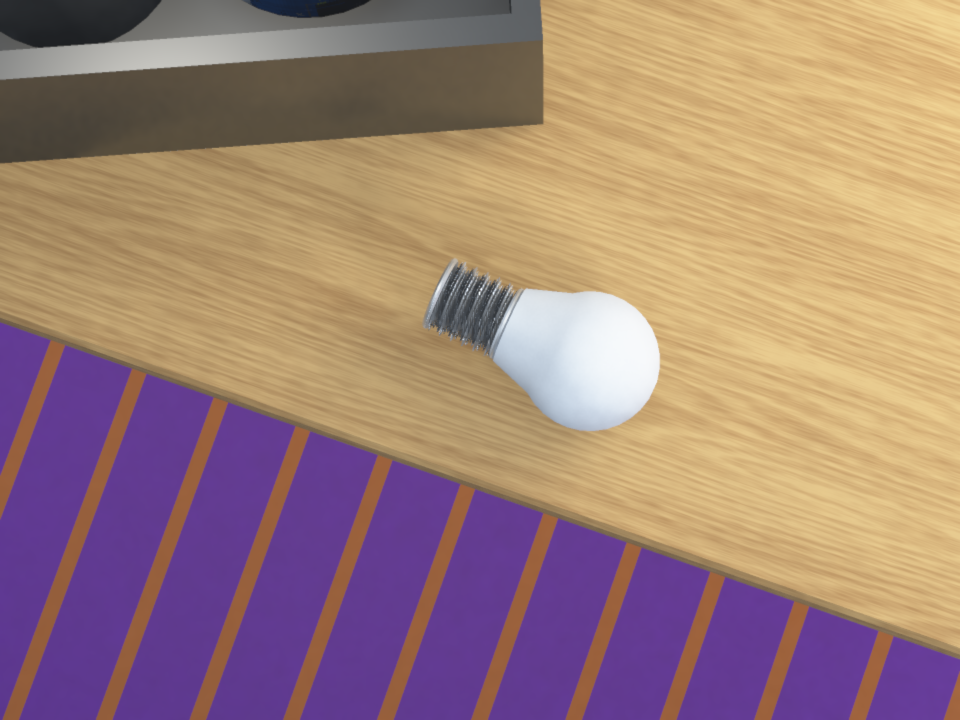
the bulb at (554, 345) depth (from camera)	0.852 m
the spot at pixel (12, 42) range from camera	0.908 m
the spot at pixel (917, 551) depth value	0.884 m
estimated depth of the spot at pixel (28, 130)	0.858 m
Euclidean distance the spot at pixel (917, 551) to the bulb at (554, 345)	0.142 m
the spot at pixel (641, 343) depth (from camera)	0.856 m
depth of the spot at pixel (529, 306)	0.861 m
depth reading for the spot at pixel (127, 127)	0.864 m
